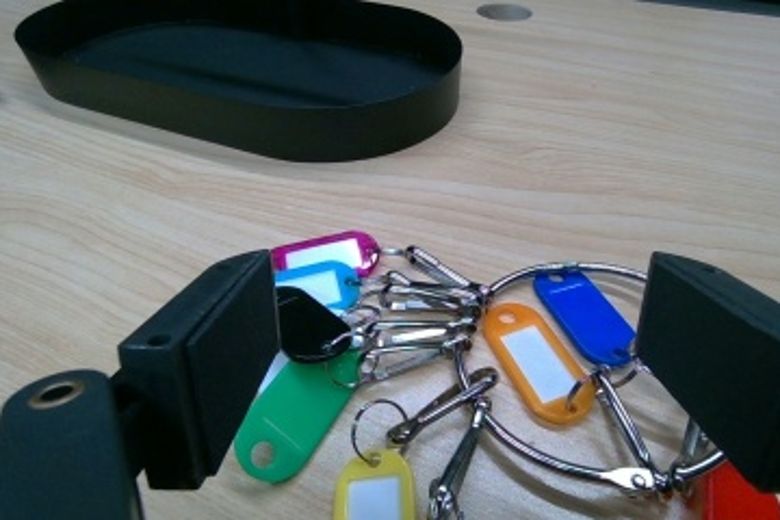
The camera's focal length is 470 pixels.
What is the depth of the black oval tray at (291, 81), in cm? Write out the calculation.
Physical span ≈ 24.7 cm
Edge pixels: (42, 81), (458, 81)
Span in pixels = 458 - 42 = 416 px
Distance from the camera = focal length · physical span / span in pixels = 470 · 24.7 / 416 = 27.9 cm
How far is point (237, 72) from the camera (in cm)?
31.9
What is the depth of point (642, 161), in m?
0.245
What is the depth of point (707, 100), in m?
0.298
